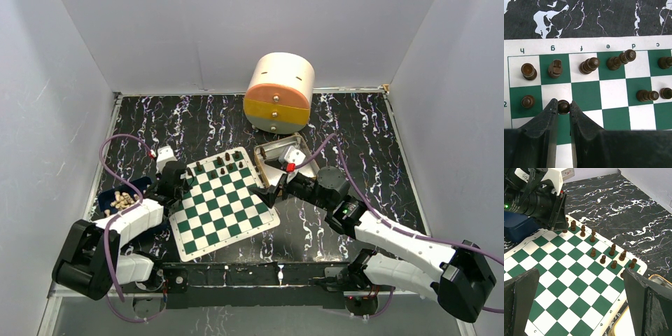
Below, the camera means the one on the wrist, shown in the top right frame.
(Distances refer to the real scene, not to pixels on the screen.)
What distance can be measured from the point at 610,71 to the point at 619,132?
173mm

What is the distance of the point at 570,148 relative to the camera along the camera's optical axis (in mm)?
181

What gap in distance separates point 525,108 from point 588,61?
91mm

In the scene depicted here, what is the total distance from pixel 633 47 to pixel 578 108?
13.8cm

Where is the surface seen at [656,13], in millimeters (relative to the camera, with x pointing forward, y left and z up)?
(233, -97, 101)

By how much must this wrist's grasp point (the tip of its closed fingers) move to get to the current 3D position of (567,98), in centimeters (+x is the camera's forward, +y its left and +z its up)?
(3.8, 0.1, 0.1)

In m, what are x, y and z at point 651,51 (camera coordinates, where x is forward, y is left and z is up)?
(0.224, -0.087, 0.045)

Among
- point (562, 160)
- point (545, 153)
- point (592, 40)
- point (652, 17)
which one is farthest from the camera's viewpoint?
point (652, 17)

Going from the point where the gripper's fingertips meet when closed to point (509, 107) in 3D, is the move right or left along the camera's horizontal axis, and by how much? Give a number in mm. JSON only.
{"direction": "left", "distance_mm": 67}

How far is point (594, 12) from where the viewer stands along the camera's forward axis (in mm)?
206

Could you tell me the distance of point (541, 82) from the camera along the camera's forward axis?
0.583 feet

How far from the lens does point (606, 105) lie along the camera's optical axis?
0.198 metres

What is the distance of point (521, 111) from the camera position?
16.8 cm

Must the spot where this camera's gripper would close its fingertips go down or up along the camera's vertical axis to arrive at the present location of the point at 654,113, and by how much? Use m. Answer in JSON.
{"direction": "down", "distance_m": 0.020}

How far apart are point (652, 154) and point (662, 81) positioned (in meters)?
0.213

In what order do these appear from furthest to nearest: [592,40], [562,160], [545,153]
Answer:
[592,40] → [562,160] → [545,153]

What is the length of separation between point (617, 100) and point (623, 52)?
0.214 ft

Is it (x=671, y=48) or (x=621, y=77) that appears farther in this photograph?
(x=671, y=48)

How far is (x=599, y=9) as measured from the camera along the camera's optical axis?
20.8 cm

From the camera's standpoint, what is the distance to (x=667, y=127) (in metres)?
0.220

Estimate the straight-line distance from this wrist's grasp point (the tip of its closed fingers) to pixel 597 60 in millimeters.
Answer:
56

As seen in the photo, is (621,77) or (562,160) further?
(621,77)

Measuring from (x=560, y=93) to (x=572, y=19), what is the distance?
0.098m

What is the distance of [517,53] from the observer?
172mm

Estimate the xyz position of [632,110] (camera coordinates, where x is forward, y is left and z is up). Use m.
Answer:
(0.208, -0.057, -0.035)

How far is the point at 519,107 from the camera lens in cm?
16.8

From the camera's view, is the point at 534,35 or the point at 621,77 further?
the point at 621,77
